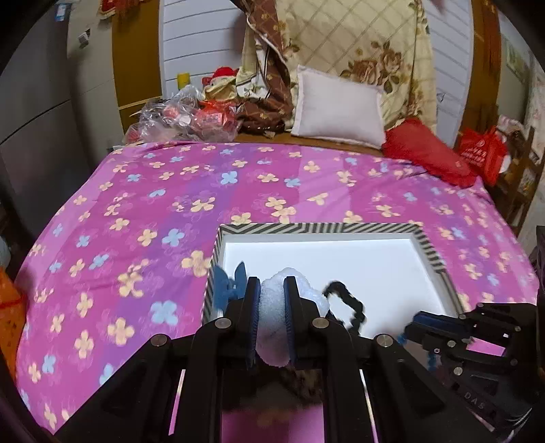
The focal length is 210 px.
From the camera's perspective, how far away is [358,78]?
742mm

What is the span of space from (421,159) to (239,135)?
68.7cm

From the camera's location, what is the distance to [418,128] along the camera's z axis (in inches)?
25.93

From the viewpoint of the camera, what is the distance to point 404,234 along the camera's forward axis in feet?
1.034

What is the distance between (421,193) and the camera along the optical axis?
45.0cm

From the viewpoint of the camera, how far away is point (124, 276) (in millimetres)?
249

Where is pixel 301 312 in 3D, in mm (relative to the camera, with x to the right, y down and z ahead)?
(12, 36, 85)

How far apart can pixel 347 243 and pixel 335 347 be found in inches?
10.41

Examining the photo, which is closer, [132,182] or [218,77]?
[132,182]

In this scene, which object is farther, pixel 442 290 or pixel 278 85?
pixel 278 85

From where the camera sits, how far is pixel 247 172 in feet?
1.517

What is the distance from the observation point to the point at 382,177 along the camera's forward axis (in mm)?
450

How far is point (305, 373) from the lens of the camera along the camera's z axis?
15.6cm

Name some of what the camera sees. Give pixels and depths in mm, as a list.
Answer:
- red pillow (429, 150): 581 mm
- fluffy pale-blue scrunchie (273, 320): 109 mm
- pink flowered bedspread (136, 204): 370 mm
- white pillow (341, 109): 722 mm

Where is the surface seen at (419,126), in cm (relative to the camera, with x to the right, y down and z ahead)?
(64.8, -45.5, 67.9)

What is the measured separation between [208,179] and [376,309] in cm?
40.7

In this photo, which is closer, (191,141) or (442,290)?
(442,290)

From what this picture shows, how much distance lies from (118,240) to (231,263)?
22.4 cm
